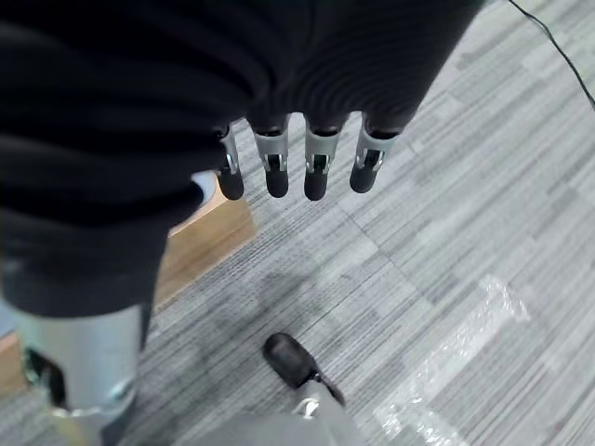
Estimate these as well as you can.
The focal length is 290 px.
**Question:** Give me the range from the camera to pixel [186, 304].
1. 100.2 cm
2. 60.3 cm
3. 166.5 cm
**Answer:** 2

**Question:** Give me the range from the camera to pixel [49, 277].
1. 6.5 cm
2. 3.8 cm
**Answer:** 1

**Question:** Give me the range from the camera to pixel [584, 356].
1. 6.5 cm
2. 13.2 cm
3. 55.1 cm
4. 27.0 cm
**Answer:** 3

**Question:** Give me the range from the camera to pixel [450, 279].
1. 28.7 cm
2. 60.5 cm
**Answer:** 2

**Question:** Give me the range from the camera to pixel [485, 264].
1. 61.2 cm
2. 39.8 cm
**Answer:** 1

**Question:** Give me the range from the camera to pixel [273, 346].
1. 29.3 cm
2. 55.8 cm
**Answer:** 2

